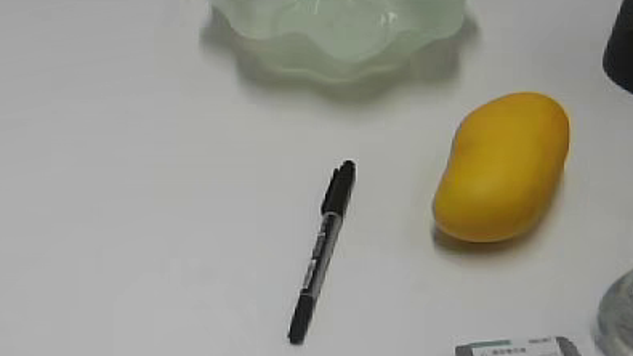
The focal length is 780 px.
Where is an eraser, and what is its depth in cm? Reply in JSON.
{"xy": [536, 355], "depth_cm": 41.8}
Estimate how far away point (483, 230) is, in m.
0.441
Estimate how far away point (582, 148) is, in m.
0.550
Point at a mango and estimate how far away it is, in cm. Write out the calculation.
Pixel: (510, 146)
Endpoints: (450, 150), (556, 185)
Size in pixels = √((556 − 450)² + (185 − 150)²) = 112 px
True size ≈ 6.3 cm
Distance from the camera = focal length × true size ÷ size in pixels = 780 × 6.3 ÷ 112 = 43.9 cm
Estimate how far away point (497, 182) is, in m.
0.436
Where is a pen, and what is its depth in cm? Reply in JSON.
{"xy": [337, 199], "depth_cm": 49.4}
